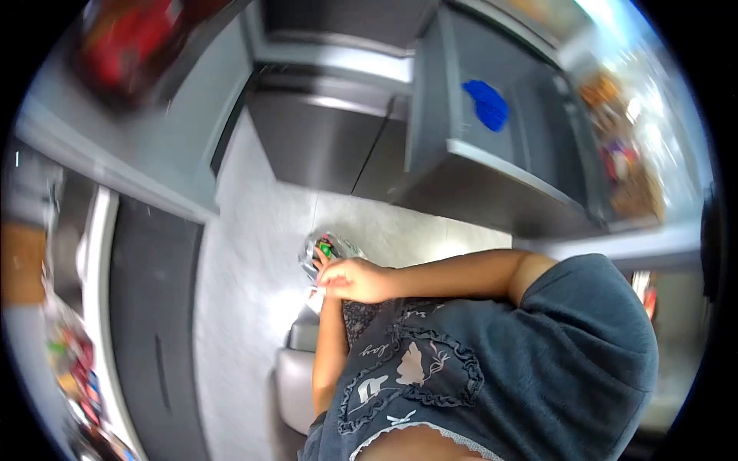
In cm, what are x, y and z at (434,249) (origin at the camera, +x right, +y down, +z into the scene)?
(44.4, 4.6, 135.4)

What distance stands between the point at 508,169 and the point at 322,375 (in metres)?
0.423

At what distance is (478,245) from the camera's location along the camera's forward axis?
1362 mm

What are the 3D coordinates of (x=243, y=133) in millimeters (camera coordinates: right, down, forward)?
(-684, -637, 1173)

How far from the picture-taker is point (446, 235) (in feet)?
4.593

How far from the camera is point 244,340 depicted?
1256mm

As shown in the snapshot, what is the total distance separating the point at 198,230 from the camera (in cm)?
111.1

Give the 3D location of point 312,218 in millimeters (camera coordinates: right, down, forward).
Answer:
(-265, -130, 1307)

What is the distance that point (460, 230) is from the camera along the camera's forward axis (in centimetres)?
142.8

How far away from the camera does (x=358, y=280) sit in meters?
0.340

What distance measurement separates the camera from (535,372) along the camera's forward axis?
0.113m

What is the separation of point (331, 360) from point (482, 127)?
61.2 centimetres

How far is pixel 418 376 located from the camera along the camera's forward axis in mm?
232

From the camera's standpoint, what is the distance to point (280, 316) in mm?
1316
